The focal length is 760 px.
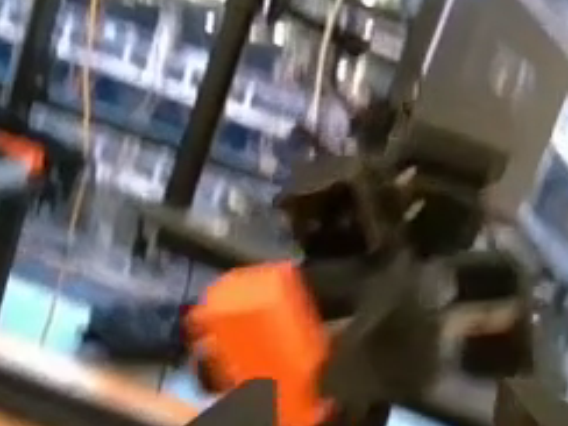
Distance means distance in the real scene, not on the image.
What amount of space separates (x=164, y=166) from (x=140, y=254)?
2408mm

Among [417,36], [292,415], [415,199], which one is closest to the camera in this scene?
[292,415]

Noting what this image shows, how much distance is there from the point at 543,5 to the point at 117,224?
2.688 meters

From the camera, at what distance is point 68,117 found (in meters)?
3.606

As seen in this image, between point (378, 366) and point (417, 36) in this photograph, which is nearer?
point (378, 366)

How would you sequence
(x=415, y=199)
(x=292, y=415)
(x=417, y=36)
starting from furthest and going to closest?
1. (x=417, y=36)
2. (x=415, y=199)
3. (x=292, y=415)

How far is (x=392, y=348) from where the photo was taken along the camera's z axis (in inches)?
13.51

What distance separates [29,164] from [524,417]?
2149mm

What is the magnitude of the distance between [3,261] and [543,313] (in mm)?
2142

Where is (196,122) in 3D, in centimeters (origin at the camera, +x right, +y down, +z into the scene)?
(-13.6, -14.0, 121.3)

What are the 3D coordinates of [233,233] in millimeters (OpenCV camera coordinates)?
(-76, 35, 1179)

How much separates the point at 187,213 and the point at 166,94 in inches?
96.22

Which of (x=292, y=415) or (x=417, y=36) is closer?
(x=292, y=415)

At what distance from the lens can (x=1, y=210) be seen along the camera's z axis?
222.7cm

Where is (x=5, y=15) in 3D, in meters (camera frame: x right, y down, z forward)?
(-1.264, -0.892, 3.581)

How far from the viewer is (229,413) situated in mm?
89

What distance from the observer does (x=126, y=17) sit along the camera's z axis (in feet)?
11.617

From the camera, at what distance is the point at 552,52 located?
1.238 meters

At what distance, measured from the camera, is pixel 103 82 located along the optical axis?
358.3 centimetres

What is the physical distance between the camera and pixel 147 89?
356.5 cm

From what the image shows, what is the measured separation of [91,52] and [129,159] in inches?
20.04

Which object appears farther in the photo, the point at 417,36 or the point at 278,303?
the point at 417,36

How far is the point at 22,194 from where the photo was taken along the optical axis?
6.902ft
